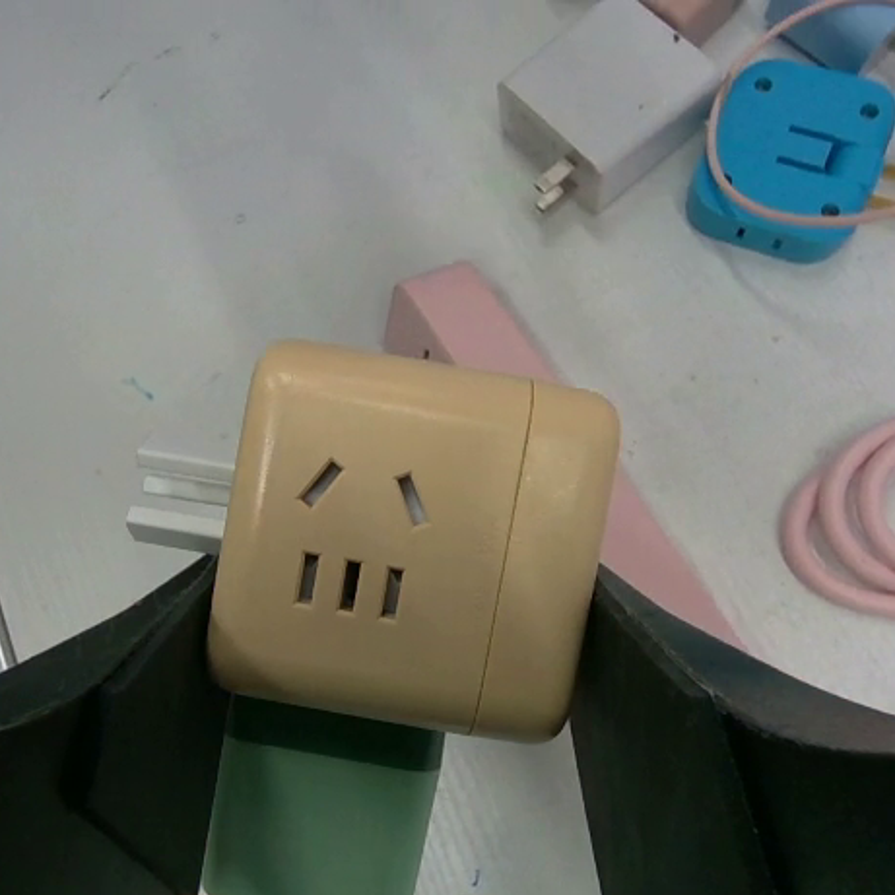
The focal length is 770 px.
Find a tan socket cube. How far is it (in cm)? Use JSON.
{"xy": [418, 513], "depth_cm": 11.2}
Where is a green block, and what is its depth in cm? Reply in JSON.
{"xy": [323, 804], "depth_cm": 12.9}
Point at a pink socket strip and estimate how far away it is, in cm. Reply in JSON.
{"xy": [449, 319], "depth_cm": 23.2}
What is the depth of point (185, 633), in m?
0.109
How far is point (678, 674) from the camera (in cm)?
8.6
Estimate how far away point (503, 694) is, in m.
0.111
